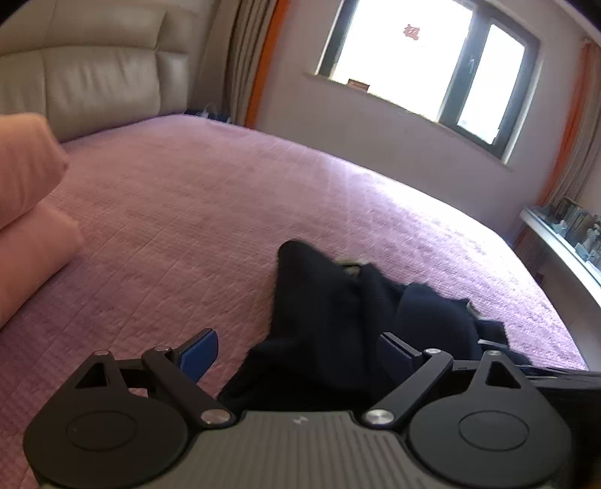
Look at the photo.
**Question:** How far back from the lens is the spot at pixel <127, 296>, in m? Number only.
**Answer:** 0.296

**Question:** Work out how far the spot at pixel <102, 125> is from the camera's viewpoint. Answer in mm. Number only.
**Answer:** 705

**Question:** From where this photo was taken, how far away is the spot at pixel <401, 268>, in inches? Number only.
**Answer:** 21.6

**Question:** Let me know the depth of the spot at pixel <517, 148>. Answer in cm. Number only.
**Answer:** 138.5

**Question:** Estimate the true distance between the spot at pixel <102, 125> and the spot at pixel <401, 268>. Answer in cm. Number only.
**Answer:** 103.9

